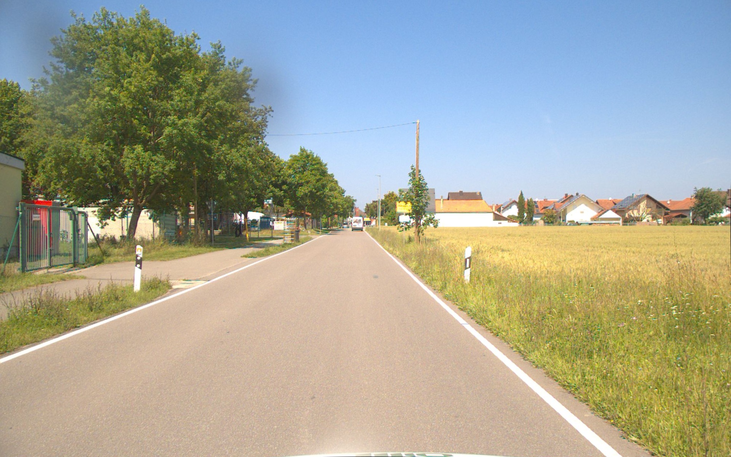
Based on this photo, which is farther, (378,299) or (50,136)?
(50,136)

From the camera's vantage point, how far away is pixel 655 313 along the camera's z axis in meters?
7.24

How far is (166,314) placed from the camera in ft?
34.6

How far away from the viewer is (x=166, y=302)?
12.1m

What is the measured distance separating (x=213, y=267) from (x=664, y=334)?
16.8m

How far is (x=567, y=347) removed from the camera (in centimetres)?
681

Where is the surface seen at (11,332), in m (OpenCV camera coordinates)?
(-4.86, 1.39, 8.30)

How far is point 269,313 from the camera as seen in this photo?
10.7 m

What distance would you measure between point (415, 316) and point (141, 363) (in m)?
4.88

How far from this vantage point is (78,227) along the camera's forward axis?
68.9ft

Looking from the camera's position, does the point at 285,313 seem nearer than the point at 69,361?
No

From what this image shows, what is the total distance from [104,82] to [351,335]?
104 feet

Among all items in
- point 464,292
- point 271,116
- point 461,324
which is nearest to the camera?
point 461,324

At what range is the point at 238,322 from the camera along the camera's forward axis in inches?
383

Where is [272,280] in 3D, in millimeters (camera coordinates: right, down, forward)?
(-2747, 1475, 17033)

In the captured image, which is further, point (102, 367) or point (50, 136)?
point (50, 136)

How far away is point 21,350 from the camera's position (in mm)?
7614

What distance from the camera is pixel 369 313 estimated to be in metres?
10.9

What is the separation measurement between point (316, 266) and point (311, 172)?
58.2 m

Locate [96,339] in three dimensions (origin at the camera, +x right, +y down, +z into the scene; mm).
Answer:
(-3667, 1451, 8192)

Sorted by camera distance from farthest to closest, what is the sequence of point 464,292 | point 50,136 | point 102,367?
point 50,136, point 464,292, point 102,367

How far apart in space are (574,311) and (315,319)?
4076 mm

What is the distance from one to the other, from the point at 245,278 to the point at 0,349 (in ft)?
32.7
